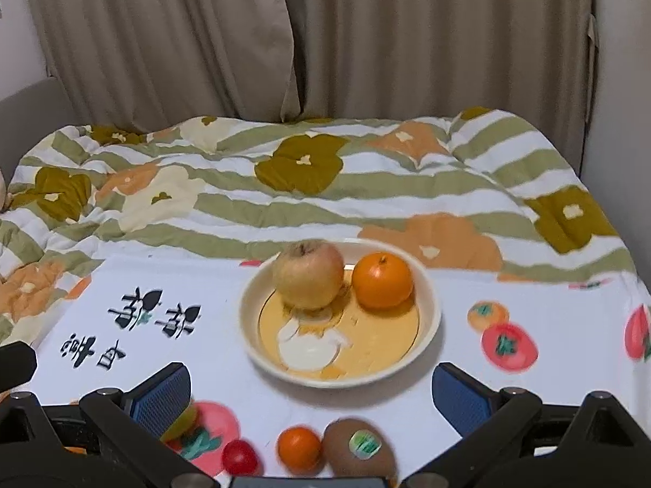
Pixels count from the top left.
Comparing how far the kiwi at <357, 450> and the orange at <381, 275> are from the camera, the nearer is the kiwi.
The breadth of the orange at <381, 275> is about 60 millimetres.
